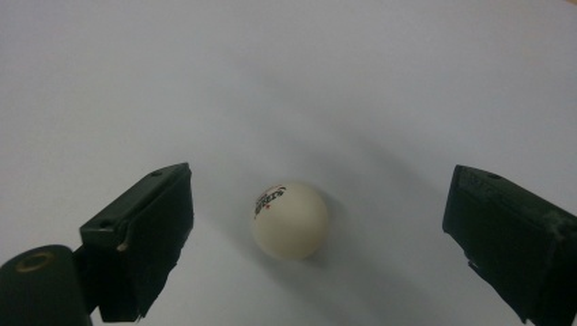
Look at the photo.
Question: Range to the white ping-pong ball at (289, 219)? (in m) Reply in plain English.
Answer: Roughly 0.138 m.

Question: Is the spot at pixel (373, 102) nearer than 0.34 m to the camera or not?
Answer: Yes

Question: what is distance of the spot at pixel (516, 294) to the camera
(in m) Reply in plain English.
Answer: Close to 0.067 m.

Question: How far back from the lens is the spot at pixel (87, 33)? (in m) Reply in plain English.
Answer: It's about 0.225 m away.

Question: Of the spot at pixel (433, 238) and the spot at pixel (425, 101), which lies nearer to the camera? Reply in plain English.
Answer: The spot at pixel (433, 238) is nearer.

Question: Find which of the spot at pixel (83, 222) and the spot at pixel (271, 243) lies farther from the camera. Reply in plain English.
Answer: Probably the spot at pixel (83, 222).

